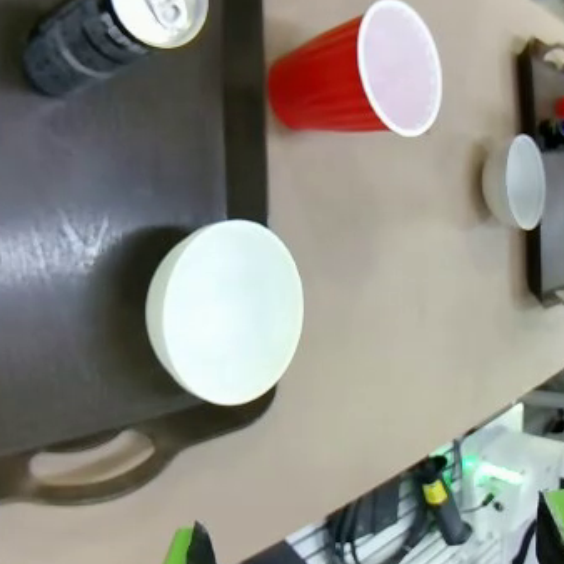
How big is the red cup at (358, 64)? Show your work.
Real size: about 12.3 cm
Opposite edges: (278, 60), (440, 70)
Size in the image = sqrt((440 - 278)^2 + (70 - 60)^2) = 162 px
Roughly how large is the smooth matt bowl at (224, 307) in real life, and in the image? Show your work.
Real size: about 10.9 cm
Opposite edges: (224, 222), (224, 404)
Size in the image = 404 - 222 = 182 px
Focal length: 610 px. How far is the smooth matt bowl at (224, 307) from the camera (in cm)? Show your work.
Depth = focal length * real size / size in the image = 610 * 10.9 / 182 = 36.5 cm
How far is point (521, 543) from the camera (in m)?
1.115
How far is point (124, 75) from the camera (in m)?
0.348
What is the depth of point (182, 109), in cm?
38.5
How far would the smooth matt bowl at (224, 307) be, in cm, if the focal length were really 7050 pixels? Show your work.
Depth = focal length * real size / size in the image = 7050 * 10.9 / 182 = 422.2 cm
